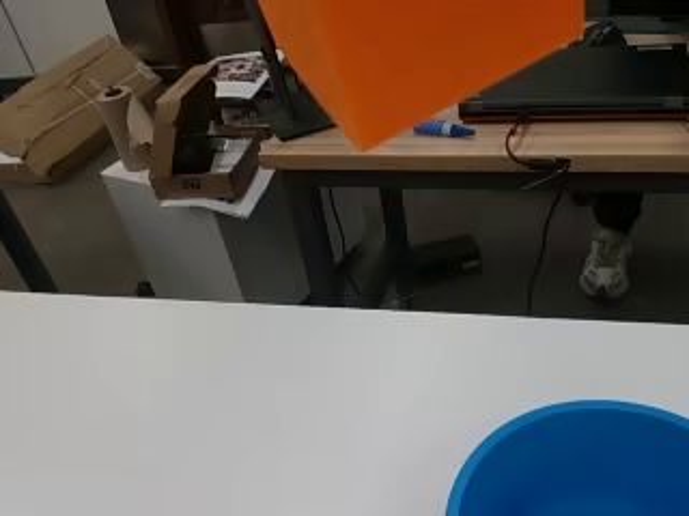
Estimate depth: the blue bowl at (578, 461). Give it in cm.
approximately 39.4 cm
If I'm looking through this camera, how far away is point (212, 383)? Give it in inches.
approximately 22.6 in
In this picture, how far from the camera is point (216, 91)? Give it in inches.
approximately 65.0 in
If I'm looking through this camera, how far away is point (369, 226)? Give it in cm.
approximately 221.5 cm
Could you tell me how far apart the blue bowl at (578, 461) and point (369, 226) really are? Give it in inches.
approximately 72.3 in
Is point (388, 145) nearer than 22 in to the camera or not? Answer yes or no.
no
